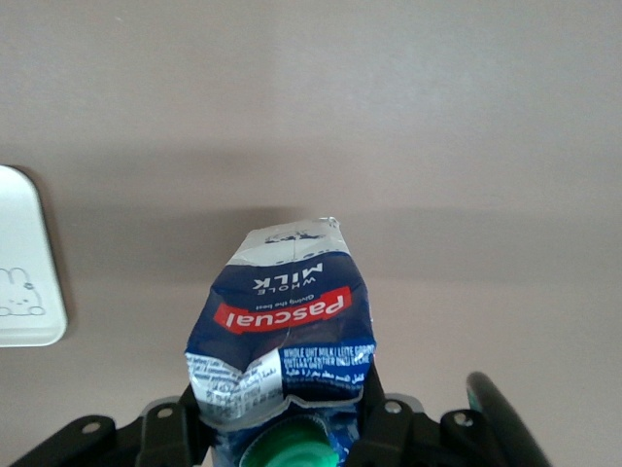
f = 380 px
If I'm looking through this camera, how far away is point [370, 344]?
12 cm
I'd like the distance from the camera to point [440, 69].
38 cm
Need depth of point [574, 304] from the camera.
47 cm
Of point [86, 182] and point [71, 419], which sits deeper in the scene?
Point [71, 419]
Please report the distance between the lens and point [149, 193].
42 cm
